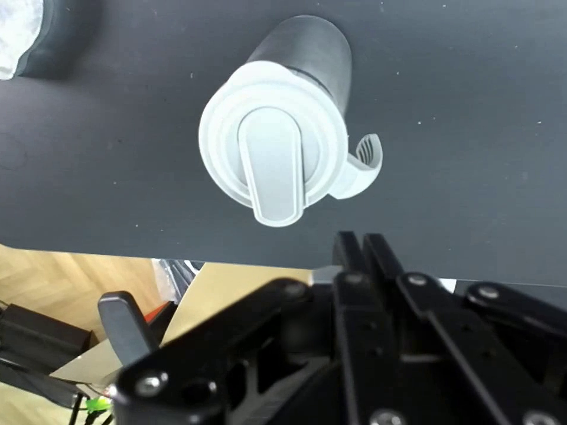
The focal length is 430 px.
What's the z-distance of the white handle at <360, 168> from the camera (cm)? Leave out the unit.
27.7
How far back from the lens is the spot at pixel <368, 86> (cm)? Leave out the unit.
45.7
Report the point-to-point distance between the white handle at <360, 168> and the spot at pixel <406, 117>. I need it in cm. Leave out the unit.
22.1
